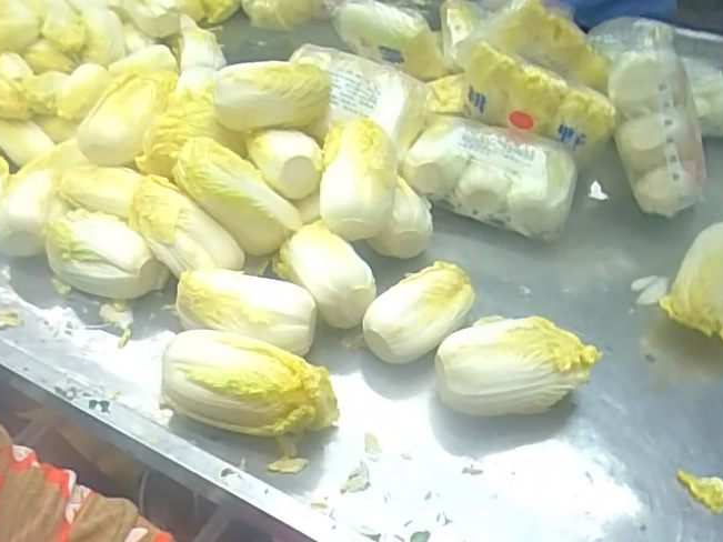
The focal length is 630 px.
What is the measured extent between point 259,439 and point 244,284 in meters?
0.14

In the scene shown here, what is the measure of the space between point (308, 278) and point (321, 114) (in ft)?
0.71

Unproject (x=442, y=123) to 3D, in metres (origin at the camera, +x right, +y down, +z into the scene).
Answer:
(0.098, -0.178, 0.768)

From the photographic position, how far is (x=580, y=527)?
47.9cm

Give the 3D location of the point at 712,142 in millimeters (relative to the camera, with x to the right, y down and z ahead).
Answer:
(463, -170, 857)

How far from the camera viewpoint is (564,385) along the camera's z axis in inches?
20.73

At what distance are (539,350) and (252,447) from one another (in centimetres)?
24.9

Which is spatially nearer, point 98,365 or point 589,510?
point 589,510

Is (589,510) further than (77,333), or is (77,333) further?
(77,333)

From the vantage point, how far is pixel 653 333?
2.043 feet

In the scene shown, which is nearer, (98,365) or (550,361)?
(550,361)

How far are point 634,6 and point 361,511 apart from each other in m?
1.03

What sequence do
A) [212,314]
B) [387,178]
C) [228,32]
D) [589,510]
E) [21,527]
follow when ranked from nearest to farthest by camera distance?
[21,527]
[589,510]
[212,314]
[387,178]
[228,32]

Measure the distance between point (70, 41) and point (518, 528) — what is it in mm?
858

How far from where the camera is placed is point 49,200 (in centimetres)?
69.3

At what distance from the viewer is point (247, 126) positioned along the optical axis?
0.69 m

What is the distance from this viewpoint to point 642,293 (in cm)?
65.4

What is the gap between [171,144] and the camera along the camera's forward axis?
656mm

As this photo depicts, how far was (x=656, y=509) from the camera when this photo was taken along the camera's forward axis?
49.3 centimetres

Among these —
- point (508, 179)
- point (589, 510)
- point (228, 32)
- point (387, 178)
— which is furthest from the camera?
point (228, 32)

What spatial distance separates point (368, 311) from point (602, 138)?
1.217 feet

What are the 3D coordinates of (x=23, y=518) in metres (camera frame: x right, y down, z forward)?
(-0.163, 0.120, 0.297)

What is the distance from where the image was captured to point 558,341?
1.735 feet
